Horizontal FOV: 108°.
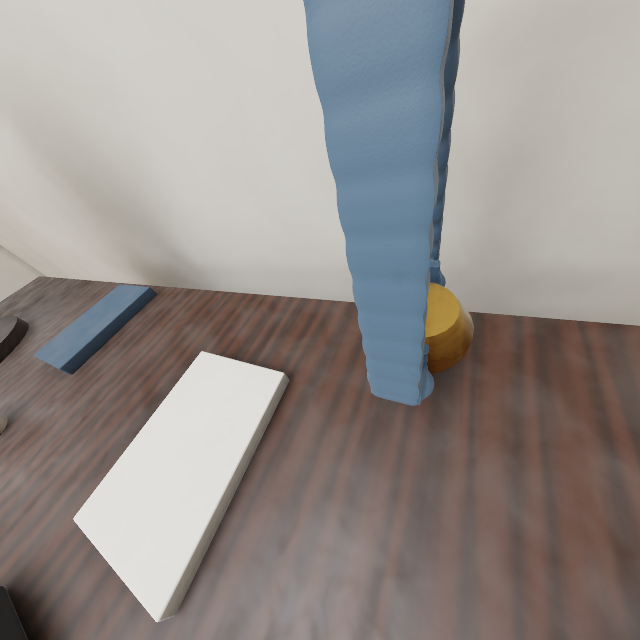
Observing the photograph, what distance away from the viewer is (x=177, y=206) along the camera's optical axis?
709mm

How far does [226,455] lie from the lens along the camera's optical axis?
21.3 centimetres

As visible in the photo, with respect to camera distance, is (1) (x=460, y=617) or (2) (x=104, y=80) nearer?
(1) (x=460, y=617)

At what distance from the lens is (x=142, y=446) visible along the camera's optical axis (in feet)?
0.805

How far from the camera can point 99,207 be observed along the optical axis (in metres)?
0.872

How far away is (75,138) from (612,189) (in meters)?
1.201

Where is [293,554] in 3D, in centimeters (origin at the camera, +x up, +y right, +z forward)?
(-17.3, -2.0, 17.0)

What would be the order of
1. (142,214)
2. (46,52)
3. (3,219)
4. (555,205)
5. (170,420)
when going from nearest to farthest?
1. (170,420)
2. (555,205)
3. (46,52)
4. (142,214)
5. (3,219)

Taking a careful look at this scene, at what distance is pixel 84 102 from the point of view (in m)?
0.551

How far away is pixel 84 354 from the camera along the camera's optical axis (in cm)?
41.0

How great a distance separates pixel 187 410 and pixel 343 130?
292 mm

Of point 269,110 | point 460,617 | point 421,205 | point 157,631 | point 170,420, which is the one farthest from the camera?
point 269,110

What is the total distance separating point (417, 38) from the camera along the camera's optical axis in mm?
53

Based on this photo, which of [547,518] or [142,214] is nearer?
[547,518]

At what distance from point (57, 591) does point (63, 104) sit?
3.131ft

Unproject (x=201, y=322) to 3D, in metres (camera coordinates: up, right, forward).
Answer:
(-0.004, -0.200, 0.391)

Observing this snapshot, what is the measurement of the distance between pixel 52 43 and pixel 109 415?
760 mm

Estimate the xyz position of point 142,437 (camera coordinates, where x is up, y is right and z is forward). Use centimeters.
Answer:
(-12.9, -19.4, 25.3)

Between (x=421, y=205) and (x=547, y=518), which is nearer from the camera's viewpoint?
(x=421, y=205)

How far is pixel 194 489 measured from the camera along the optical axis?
202 millimetres

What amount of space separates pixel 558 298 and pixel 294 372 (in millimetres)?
589

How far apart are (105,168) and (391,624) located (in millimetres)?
1095

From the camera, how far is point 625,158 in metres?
0.311
